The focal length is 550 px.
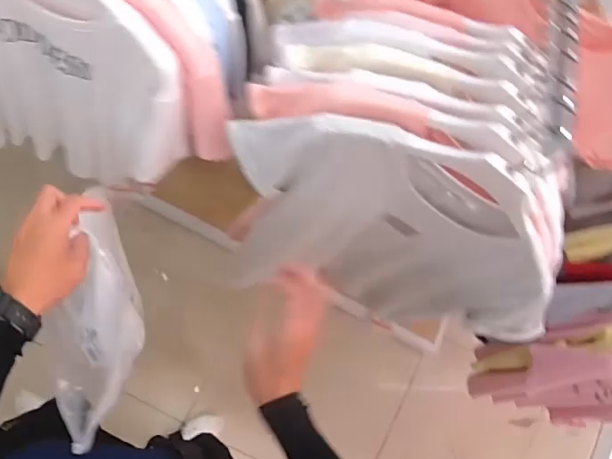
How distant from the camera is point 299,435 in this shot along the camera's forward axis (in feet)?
1.80

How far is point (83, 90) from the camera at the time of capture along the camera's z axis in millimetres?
743

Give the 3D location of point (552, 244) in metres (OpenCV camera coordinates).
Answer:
(0.340, 0.019, 0.691)

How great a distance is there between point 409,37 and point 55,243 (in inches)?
18.62

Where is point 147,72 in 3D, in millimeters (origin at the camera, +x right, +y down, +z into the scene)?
(-180, -186, 609)

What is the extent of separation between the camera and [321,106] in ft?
2.07

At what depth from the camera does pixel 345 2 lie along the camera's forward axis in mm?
692

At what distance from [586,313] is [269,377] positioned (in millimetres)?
519

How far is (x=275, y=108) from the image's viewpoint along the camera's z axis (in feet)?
2.20

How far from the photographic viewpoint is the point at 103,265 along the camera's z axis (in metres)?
0.56

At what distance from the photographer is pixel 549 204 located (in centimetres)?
67.2

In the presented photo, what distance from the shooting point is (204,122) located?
72.2cm

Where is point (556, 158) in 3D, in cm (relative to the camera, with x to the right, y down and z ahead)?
(36.0, -9.4, 71.1)

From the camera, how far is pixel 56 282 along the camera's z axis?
0.46 m
